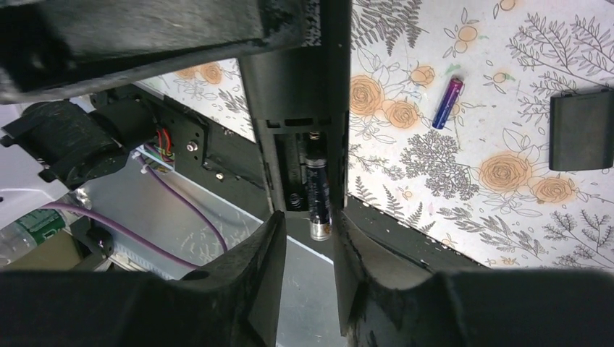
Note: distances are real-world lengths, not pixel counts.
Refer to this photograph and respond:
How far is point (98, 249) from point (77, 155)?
0.522 m

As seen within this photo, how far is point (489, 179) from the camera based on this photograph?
29.1cm

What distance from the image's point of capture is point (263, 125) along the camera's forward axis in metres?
0.121

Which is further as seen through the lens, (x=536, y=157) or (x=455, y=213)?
(x=455, y=213)

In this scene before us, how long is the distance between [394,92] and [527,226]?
0.184 meters

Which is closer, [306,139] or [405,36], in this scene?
[306,139]

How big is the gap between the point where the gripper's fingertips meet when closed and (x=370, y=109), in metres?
0.182

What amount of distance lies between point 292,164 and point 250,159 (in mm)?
273

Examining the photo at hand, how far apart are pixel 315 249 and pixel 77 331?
0.423 meters

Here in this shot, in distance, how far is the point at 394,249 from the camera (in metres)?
0.383

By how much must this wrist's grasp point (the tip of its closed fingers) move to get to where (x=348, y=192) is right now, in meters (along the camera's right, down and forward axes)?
(0.046, 0.000, 0.217)

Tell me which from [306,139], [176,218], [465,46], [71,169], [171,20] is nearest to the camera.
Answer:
[171,20]

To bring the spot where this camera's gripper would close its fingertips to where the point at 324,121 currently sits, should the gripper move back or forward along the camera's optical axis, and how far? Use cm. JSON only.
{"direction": "back", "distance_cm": 2.9}

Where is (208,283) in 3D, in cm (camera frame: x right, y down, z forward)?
(-2.2, 2.2, 6.6)

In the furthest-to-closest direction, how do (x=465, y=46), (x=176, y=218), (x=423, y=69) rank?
(x=176, y=218)
(x=423, y=69)
(x=465, y=46)

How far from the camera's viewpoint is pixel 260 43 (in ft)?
0.298

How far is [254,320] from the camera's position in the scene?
2.78 inches

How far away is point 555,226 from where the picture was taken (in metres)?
0.289

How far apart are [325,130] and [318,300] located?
0.440 m

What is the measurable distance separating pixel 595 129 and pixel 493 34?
4.07 inches

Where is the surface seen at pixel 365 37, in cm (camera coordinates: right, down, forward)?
(4.7, -12.0, 26.7)

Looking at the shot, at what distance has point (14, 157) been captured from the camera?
293mm

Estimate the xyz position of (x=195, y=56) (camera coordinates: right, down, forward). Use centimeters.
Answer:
(-3.3, -3.5, 9.0)

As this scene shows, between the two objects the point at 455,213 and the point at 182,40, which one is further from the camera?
the point at 455,213

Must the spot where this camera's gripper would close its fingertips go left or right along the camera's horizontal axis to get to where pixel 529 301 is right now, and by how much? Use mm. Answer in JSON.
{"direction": "right", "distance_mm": 23}

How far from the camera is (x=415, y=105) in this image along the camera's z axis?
0.281 m

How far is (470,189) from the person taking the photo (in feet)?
0.995
